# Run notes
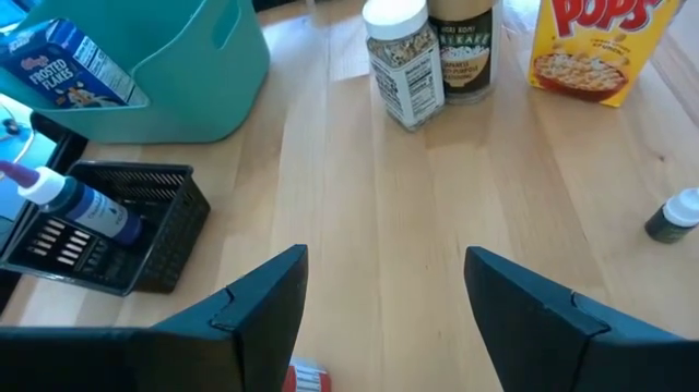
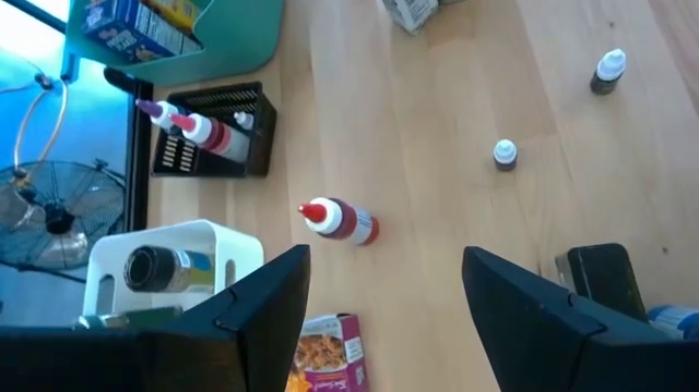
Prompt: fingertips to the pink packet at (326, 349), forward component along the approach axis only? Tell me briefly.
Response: Around 15.2cm to go.

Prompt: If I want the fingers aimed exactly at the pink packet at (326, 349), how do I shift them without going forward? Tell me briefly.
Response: 3.3cm left and 17.6cm down should do it.

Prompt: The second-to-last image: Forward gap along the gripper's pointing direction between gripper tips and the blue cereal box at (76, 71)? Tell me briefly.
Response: Looks like 28.9cm.

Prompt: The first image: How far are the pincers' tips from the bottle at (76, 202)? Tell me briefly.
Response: About 30.0cm.

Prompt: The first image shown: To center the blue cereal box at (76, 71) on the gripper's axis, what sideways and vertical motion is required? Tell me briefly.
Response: 29.9cm left and 5.7cm up should do it.

